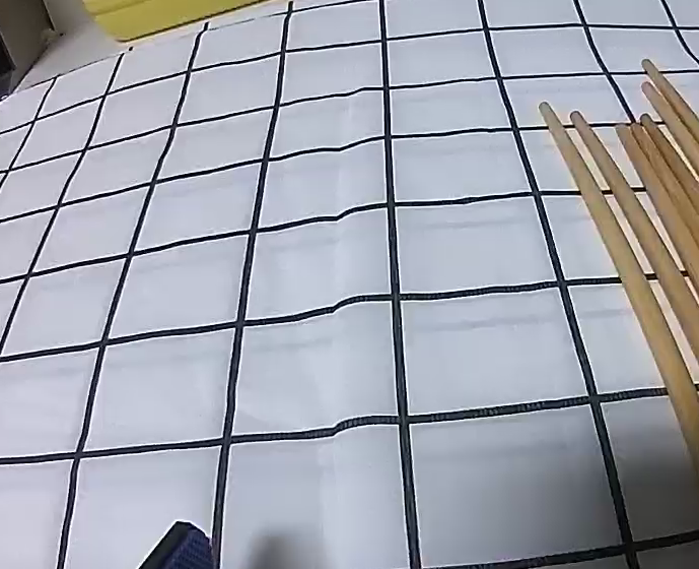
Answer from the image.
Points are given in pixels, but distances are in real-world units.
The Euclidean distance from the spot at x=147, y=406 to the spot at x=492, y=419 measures 9.5 cm.
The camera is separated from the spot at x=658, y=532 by 11.6 cm.
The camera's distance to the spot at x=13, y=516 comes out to 15.0 cm.
